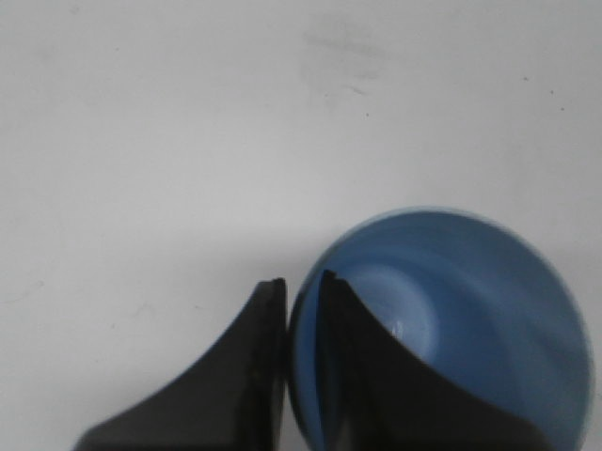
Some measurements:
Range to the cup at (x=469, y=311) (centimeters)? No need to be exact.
18 centimeters.
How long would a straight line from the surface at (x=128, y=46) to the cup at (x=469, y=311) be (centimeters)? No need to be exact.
19 centimeters.
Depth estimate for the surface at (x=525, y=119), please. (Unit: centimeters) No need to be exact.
21 centimeters.
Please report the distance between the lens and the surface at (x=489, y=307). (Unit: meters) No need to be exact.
0.17 meters.
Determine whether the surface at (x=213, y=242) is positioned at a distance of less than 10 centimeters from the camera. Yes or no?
No.
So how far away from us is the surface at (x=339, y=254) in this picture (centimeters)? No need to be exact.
20 centimeters.
